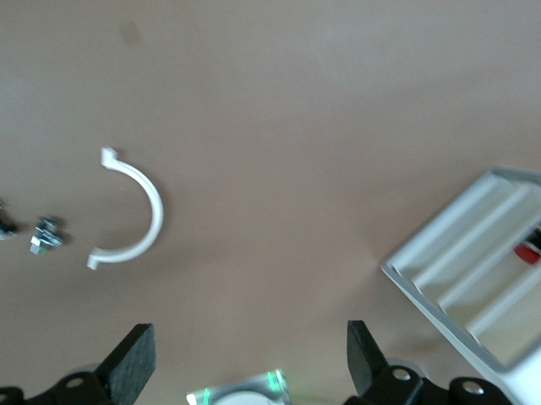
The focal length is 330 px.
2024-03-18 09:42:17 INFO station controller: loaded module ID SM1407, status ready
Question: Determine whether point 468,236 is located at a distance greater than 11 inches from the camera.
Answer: Yes.

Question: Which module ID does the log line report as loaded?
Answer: The log line reports that module ID SM1407 was loaded.

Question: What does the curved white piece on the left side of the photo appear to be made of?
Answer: The curved white piece appears to be made of plastic.

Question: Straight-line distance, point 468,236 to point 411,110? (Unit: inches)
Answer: 8.8 inches.

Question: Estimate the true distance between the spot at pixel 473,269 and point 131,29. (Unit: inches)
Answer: 24.2 inches.

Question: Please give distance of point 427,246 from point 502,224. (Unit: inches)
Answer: 4.8 inches.

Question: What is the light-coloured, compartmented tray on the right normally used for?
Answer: Such a tray is normally used for holding and organising small items in separate sections.

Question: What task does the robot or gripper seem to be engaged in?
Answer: It seems to be positioned over a surface with small objects and a tray, possibly to pick up or sort the objects.

